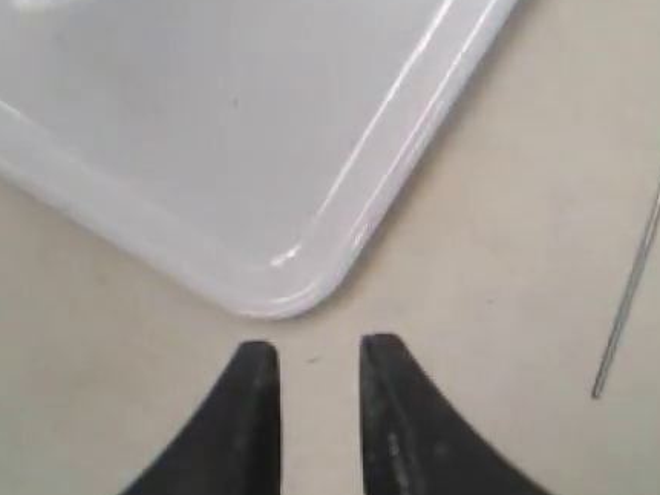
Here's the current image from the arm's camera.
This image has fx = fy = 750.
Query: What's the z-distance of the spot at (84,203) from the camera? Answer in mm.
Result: Measured from the camera, the spot at (84,203) is 247 mm away.
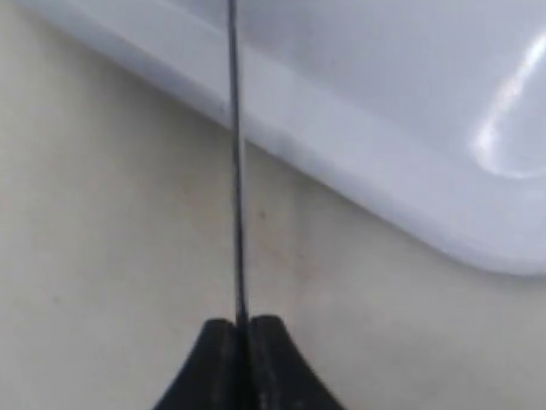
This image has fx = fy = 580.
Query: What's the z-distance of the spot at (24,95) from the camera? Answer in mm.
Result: Measured from the camera, the spot at (24,95) is 143 mm away.
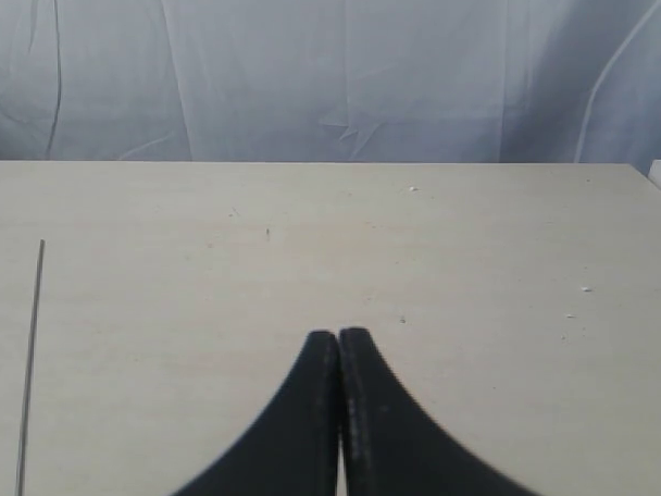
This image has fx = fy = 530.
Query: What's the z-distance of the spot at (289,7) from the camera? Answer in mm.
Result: Measured from the camera, the spot at (289,7) is 742 mm away.
